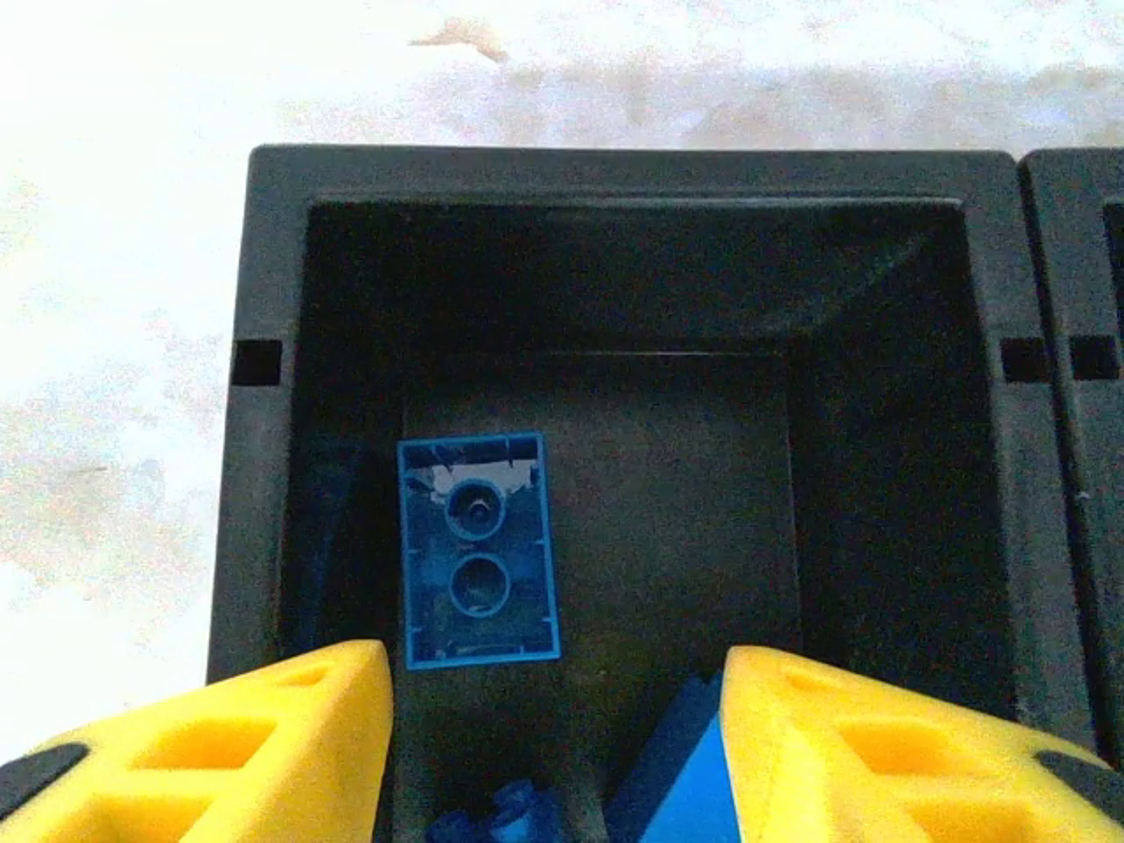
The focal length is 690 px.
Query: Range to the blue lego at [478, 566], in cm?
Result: 14.6 cm
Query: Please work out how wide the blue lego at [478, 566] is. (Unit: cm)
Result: 3.1 cm
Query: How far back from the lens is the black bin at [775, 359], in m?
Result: 0.177 m
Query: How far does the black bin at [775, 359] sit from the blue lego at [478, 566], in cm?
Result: 9.2 cm
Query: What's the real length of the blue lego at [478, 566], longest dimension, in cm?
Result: 4.6 cm
